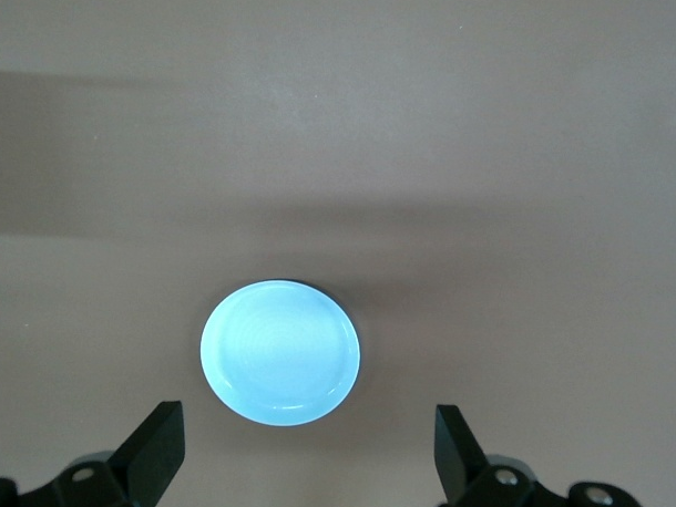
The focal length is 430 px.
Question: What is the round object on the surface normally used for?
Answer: It looks like a plate or shallow dish, which is normally used for holding or serving food.

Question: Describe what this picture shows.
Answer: A round, light blue plate-like object sits on a plain greyish surface, with two black gripper fingers at the bottom edge of the view.

Question: How far does the plate near 282,355 lie from the point of view of this shot in mm?
Answer: 517 mm

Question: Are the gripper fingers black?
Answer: Yes, the gripper fingers are black.

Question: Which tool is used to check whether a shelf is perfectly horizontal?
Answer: A spirit level

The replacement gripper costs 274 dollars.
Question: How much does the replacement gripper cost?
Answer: The replacement gripper costs 274 dollars.

